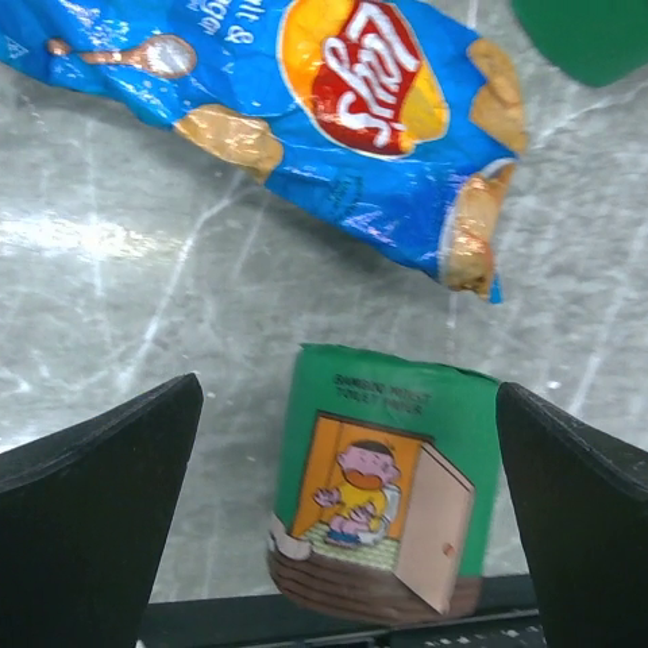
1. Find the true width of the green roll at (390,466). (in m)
Something like 0.099 meters.
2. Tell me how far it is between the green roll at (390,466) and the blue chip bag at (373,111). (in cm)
16.8 centimeters
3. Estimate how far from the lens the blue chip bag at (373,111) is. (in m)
Roughly 0.257 meters.
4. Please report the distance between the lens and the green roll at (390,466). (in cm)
It's roughly 22.3 centimeters from the lens.
